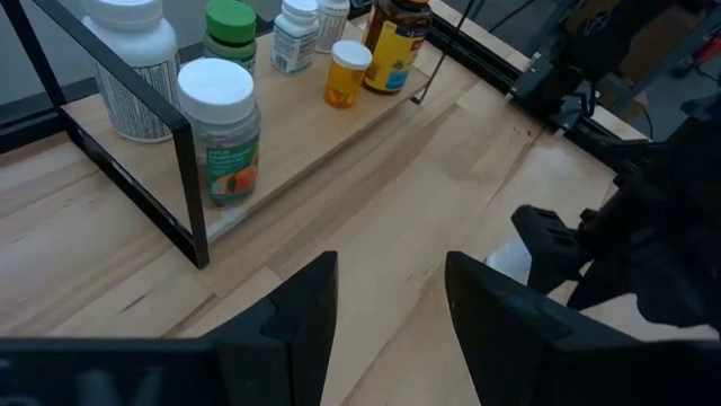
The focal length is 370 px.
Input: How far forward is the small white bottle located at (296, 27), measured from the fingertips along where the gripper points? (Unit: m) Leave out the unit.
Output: 0.357
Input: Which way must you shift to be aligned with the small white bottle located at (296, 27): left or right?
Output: left
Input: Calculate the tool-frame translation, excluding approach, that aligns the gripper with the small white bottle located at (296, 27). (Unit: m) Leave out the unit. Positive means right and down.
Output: [-0.086, -0.105]
